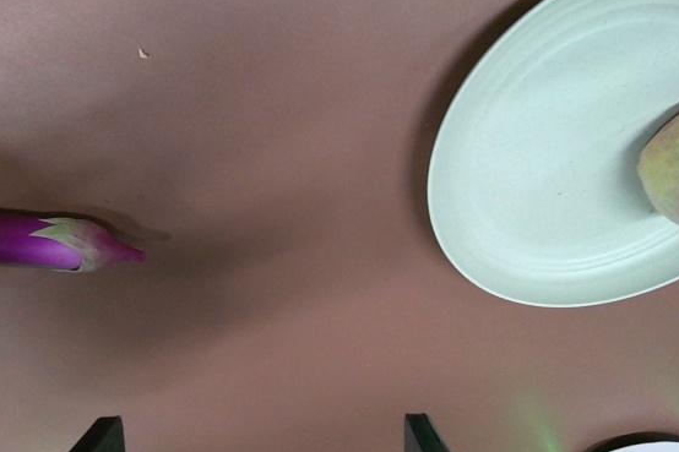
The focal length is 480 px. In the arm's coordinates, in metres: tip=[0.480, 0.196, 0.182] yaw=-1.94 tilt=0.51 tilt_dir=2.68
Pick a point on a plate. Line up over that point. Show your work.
Plate: pixel (542, 212)
Going straight down, the gripper lands at: (289, 182)
Gap right in the image: about 0.168 m
Gap up in the image: about -0.020 m
Image right, in the arm's axes = (cos(yaw), sin(yaw)) = (cos(-1.94), sin(-1.94)) = (-0.361, -0.933)
Image up, in the arm's axes = (-sin(yaw), cos(yaw)) = (0.933, -0.361)
Move = gap right * image right + gap up * image up = 0.168 * (-0.361, -0.933) + (-0.020) * (0.933, -0.361) = (-0.079, -0.150) m
New position = tip + move = (0.480, 0.196) + (-0.079, -0.150) = (0.401, 0.046) m
Distance to move = sqrt((-0.079)^2 + (-0.150)^2) = 0.170 m
Lined up already (within 0.02 m)? 0.170 >= 0.02, so no
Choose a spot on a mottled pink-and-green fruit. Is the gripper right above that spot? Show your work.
Mottled pink-and-green fruit: pixel (662, 163)
Going straight down, the gripper lands at: (289, 182)
Gap right in the image: about 0.212 m
Gap up in the image: about 0.028 m
Image right, in the arm's axes = (cos(yaw), sin(yaw)) = (cos(-1.94), sin(-1.94)) = (-0.361, -0.933)
Image up, in the arm's axes = (-sin(yaw), cos(yaw)) = (0.933, -0.361)
Move = gap right * image right + gap up * image up = 0.212 * (-0.361, -0.933) + 0.028 * (0.933, -0.361) = (-0.050, -0.208) m
New position = tip + move = (0.480, 0.196) + (-0.050, -0.208) = (0.430, -0.012) m
Distance to move = sqrt((-0.050)^2 + (-0.208)^2) = 0.214 m
Lined up (within 0.02 m)? 0.214 >= 0.02, so no
